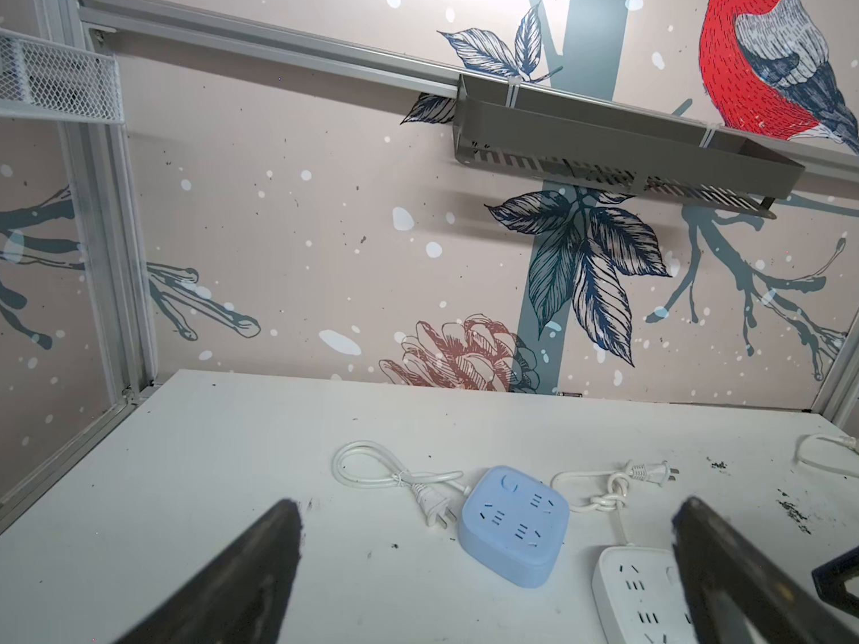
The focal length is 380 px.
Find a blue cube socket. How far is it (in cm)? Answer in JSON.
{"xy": [513, 524], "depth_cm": 37.2}
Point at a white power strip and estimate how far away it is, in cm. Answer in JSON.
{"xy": [634, 584], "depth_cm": 33.8}
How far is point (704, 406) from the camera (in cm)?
69.8
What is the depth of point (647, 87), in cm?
54.7
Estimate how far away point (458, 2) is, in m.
0.478
